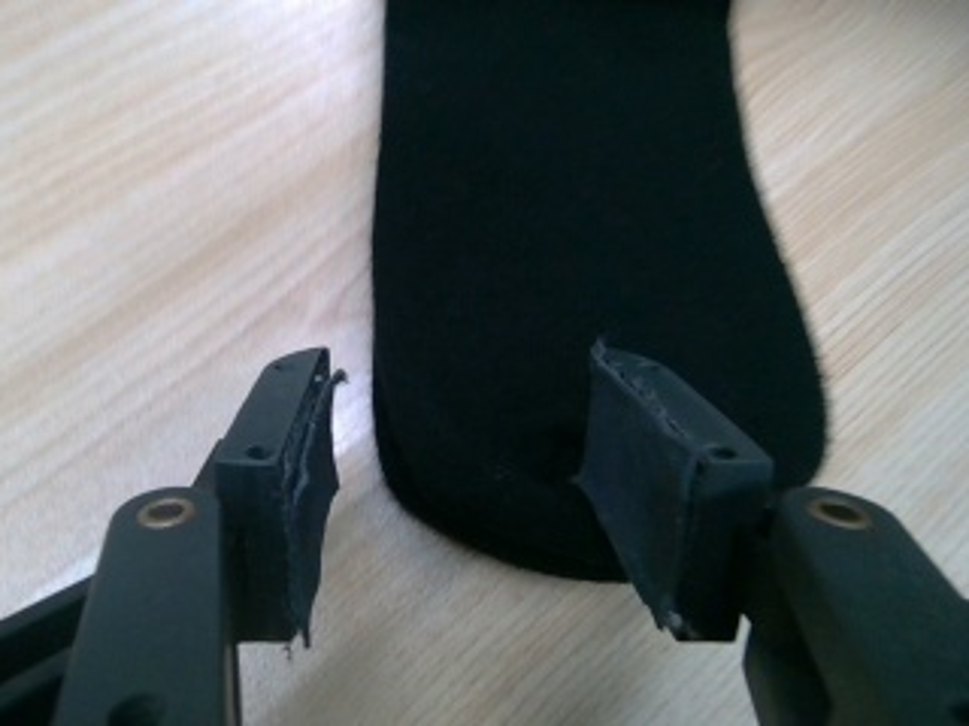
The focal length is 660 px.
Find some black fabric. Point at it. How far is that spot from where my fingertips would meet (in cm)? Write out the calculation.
Where the fingertips would meet: pixel (447, 407), depth ≈ 11.4 cm
Black fabric: pixel (570, 228), depth ≈ 13.6 cm
Forward = object depth - fingertip depth = 13.6 - 11.4 = 2.2 cm
Right of the fingertips ≈ 2.7 cm
Down from the fingertips ≈ -3.5 cm
Straight-line distance = √(forward² + right² + down²) = √(2.2² + 2.7² + (-3.5)²) = 4.9 cm
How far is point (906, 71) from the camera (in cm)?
16.5
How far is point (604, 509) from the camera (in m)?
0.093
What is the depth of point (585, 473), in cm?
9.9
